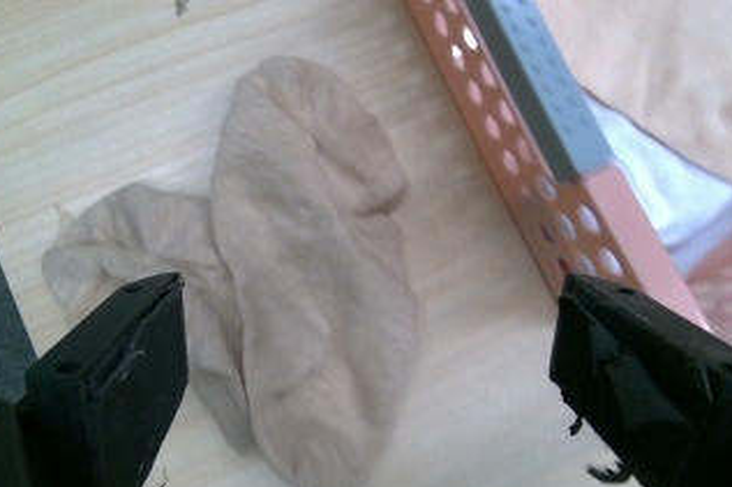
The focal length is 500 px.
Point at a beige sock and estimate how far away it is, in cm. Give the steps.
Location: (308, 178)
Endpoints: (234, 282), (404, 269)
Apparent size = √((404 - 234)² + (282 - 269)²) = 170 px
Real size ≈ 7.1 cm
Distance from the camera = focal length × real size / apparent size = 500 × 7.1 / 170 = 20.9 cm
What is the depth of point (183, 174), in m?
0.212
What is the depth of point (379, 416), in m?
0.208
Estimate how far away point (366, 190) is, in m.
0.213
